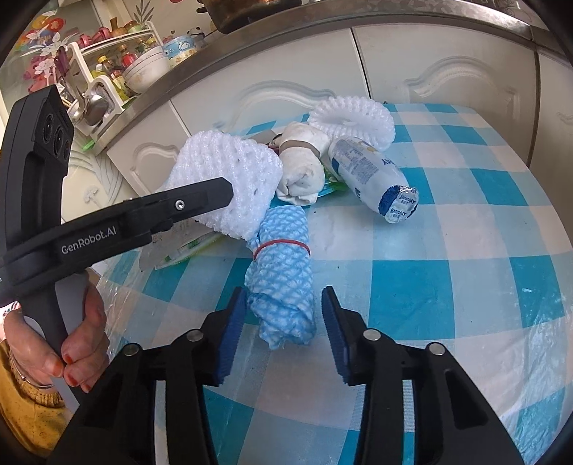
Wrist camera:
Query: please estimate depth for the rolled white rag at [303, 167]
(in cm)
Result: Around 17.1 centimetres
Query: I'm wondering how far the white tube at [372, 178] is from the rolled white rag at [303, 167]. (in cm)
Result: Around 5.4 centimetres
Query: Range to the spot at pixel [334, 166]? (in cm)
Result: Around 19.6 centimetres
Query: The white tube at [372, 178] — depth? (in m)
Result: Around 0.148 metres
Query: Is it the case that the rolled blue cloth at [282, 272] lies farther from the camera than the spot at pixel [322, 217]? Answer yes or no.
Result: No
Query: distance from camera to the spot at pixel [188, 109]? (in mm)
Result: Around 422 millimetres
